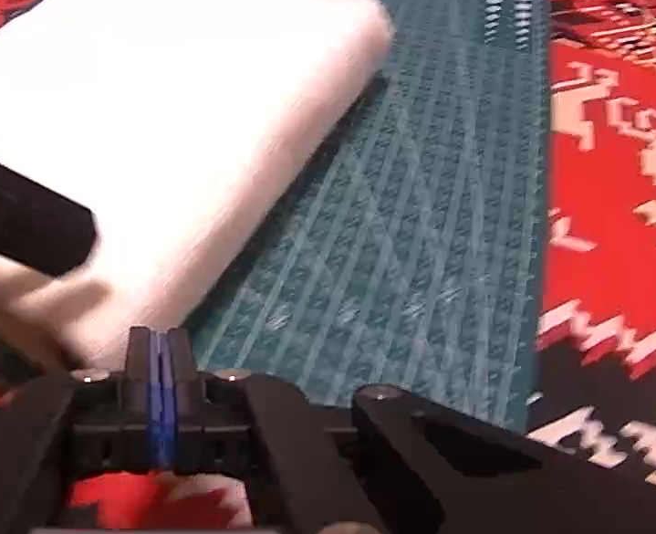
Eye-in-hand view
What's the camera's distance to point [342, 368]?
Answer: 20.9 centimeters
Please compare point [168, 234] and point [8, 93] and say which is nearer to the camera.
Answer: Point [168, 234]
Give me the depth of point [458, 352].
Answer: 21.5 centimeters
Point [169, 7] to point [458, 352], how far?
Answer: 18.5 centimeters
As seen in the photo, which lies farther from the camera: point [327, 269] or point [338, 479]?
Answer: Point [327, 269]
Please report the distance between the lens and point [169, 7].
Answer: 27.0 centimeters
